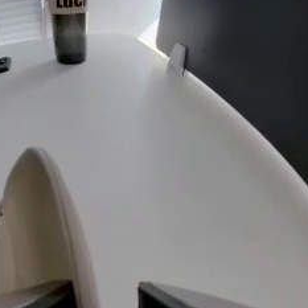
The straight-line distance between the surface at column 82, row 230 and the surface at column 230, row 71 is 32 cm.
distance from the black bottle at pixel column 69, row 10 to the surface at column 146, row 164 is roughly 33 cm
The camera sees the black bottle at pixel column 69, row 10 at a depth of 32 cm.
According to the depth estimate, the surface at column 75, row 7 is 32 cm from the camera.
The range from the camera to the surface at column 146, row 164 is 24 cm.
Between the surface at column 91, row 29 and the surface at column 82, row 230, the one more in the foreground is the surface at column 82, row 230.
